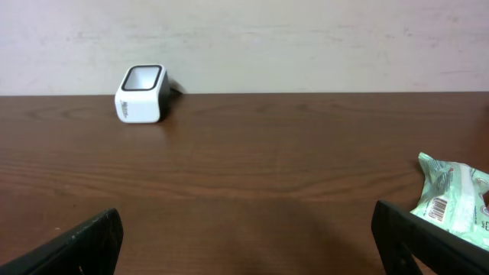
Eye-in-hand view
Query: Where does the pale teal plastic packet @ (451,206) sit, left or right, with respect to the gripper?
Result: Confirmed: right.
Query: how far left-right is the small white scanner @ (143,92) relative to the hand
Result: Looks like 187 mm to the left.
Query: Approach-axis distance from fingertips to the small white scanner @ (143,92), please.
Result: 380 mm along the approach axis.
Query: How much approach distance remains between the fingertips and the pale teal plastic packet @ (451,206)?
Result: 137 mm in the pointing direction.
